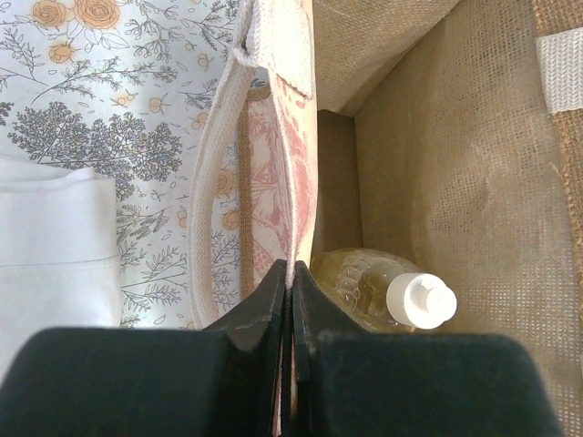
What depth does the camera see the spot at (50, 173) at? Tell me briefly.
Maybe 0.306 meters.
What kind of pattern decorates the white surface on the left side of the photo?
Flowers and leafy sprigs
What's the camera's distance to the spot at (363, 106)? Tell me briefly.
Roughly 0.357 meters from the viewpoint.
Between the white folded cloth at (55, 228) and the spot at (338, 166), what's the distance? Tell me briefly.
That's roughly 0.266 meters.
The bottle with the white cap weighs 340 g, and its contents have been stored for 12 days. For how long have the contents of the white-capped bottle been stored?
12 days
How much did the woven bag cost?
The photo can't tell
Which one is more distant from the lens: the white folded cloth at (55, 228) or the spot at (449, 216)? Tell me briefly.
I think the white folded cloth at (55, 228).
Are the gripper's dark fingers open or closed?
Closed
